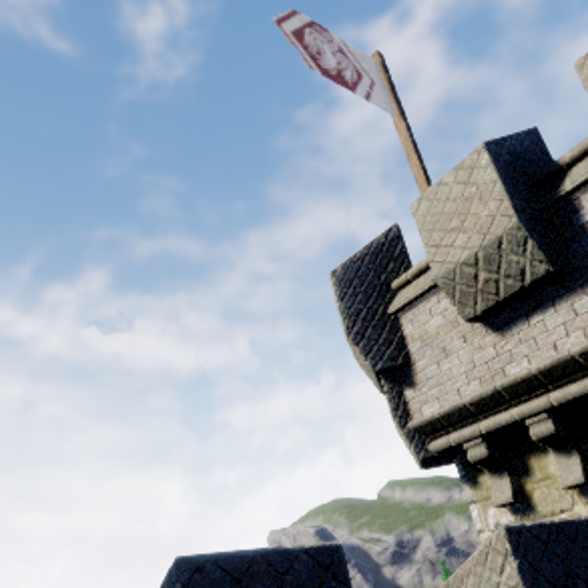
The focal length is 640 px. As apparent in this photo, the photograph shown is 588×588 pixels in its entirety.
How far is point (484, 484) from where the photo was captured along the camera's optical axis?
364 inches

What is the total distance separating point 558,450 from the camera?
8295 mm

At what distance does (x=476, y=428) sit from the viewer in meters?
8.89

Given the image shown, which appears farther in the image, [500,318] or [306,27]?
[306,27]

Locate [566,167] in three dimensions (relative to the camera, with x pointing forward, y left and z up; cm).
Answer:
(818, -301, 144)

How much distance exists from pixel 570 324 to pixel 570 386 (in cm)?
70

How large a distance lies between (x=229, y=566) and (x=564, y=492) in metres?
5.44

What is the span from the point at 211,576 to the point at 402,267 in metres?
7.00

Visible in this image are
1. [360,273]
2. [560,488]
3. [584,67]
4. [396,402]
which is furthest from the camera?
[360,273]

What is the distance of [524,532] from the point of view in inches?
230

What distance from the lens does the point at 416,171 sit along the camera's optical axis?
11417 millimetres

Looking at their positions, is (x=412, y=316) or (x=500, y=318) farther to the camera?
(x=412, y=316)

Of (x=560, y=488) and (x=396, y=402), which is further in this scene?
(x=396, y=402)

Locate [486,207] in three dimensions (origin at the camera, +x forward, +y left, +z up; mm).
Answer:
(8304, -2188, 1018)

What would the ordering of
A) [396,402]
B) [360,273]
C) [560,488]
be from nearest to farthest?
[560,488] → [396,402] → [360,273]

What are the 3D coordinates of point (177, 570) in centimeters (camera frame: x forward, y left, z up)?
(404, 77, -180)

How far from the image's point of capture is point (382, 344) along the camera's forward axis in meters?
10.00

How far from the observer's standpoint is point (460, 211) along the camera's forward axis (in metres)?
8.62

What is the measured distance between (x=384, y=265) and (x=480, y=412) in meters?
2.74

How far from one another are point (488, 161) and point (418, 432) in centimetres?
383

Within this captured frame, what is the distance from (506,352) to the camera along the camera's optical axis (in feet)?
28.0

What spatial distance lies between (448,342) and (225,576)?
229 inches

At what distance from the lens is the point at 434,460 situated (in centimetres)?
966
